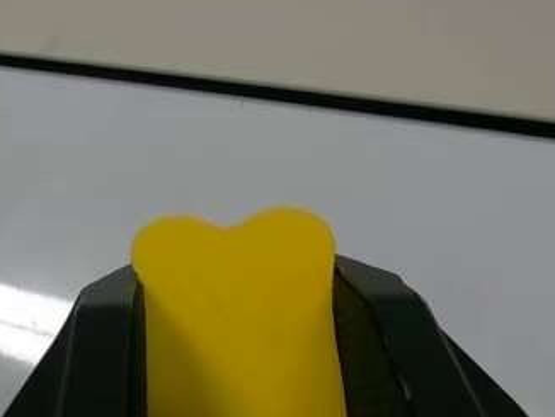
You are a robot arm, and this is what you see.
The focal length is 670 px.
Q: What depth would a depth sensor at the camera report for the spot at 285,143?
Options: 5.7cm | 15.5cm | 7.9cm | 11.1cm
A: 15.5cm
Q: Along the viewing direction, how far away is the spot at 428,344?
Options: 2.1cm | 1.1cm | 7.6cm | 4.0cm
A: 7.6cm
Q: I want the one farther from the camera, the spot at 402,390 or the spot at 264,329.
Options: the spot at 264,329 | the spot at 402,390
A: the spot at 264,329
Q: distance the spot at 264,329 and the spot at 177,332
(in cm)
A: 1.2cm.
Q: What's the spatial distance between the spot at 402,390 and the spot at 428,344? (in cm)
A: 0.8cm.
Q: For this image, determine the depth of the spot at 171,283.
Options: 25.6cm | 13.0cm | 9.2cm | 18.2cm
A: 9.2cm
